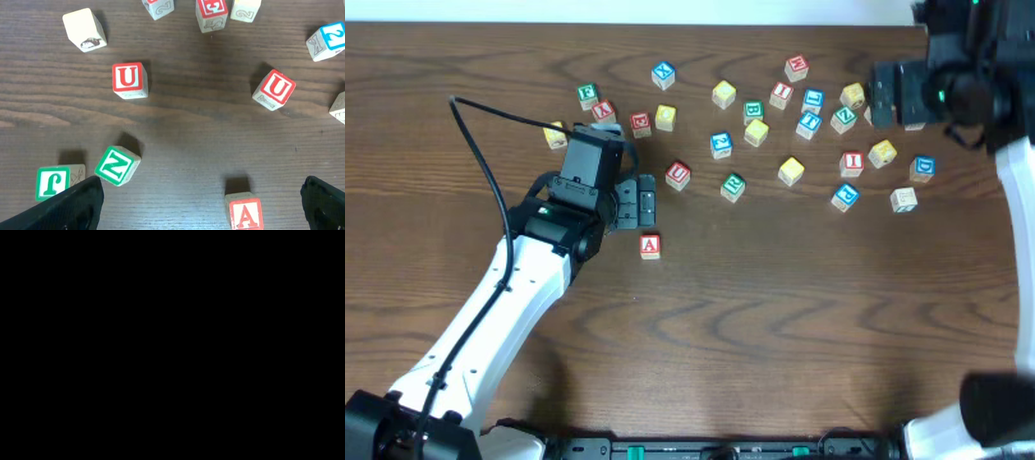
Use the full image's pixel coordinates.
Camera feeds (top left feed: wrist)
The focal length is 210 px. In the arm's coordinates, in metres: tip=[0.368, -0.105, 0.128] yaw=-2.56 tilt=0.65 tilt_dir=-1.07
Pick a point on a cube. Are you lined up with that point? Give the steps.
Cube: at (333, 38)
Spot straight below the gripper: (191, 169)
Error right in the picture ≈ 0.154 m
Error up in the picture ≈ 0.144 m
Picture right, in the arm's axes = (cos(yaw), sin(yaw)) = (cos(-2.56), sin(-2.56)) = (-0.836, -0.549)
Picture up, in the arm's axes = (-sin(yaw), cos(yaw)) = (0.549, -0.836)
Move = error right × picture right + error up × picture up = 0.154 × (-0.836, -0.549) + 0.144 × (0.549, -0.836) = (-0.050, -0.205) m
New position = tip + move = (0.368, -0.105) + (-0.050, -0.205) = (0.318, -0.310) m
Length of the move = √((-0.050)² + (-0.205)²) = 0.211 m
Lined up (within 0.02 m)? 0.211 ≥ 0.02, so no
